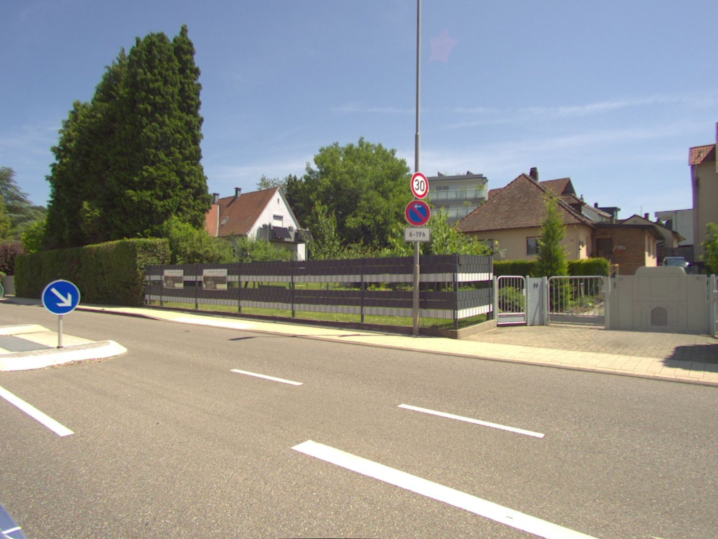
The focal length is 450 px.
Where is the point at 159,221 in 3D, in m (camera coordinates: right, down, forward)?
(-9.79, -2.28, 21.33)

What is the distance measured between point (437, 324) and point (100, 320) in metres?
11.6

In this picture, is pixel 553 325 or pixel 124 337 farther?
pixel 553 325

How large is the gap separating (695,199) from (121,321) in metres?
46.6

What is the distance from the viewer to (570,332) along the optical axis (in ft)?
37.0

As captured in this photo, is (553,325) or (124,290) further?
(124,290)

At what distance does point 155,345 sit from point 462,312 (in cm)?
686

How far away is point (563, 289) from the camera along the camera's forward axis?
14084 millimetres

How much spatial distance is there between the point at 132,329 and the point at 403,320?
7726 millimetres

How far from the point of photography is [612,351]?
8.44 m

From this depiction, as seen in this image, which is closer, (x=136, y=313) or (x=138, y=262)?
(x=136, y=313)

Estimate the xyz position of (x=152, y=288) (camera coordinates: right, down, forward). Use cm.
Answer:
(-850, 74, 1795)

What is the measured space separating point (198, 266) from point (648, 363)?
55.8 ft

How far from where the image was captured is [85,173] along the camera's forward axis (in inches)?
931

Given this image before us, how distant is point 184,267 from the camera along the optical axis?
19.9 meters

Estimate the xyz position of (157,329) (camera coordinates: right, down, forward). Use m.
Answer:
(-5.64, 1.64, 12.19)

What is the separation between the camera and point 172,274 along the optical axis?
55.6 feet

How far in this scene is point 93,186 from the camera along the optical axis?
2307 centimetres

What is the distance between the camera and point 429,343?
31.3 feet

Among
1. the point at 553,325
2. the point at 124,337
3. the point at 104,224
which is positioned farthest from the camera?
the point at 104,224

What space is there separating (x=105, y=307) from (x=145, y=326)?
27.8 ft

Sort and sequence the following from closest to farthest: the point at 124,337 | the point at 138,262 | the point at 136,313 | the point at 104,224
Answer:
the point at 124,337 → the point at 136,313 → the point at 138,262 → the point at 104,224

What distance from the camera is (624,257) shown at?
30785 mm
